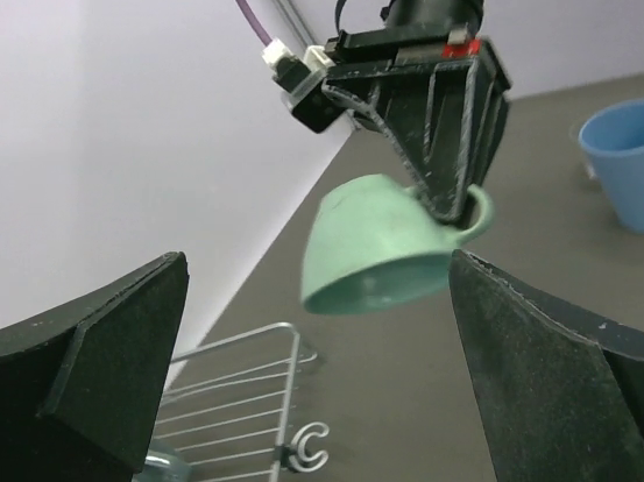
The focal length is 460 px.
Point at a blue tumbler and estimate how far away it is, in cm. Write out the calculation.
Location: (629, 127)
Opposite edges: (629, 101), (629, 228)
Size in pixels = 228 − 101 = 127 px
Actual size ≈ 14.1 cm
Depth = focal length × actual size / size in pixels = 460 × 14.1 / 127 = 51.1 cm
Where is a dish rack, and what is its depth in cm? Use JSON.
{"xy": [226, 420], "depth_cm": 63.6}
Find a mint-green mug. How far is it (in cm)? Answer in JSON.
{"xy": [379, 255], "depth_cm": 21.7}
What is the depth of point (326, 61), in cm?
31.6
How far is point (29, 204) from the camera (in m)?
0.678
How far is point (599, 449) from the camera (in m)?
0.070
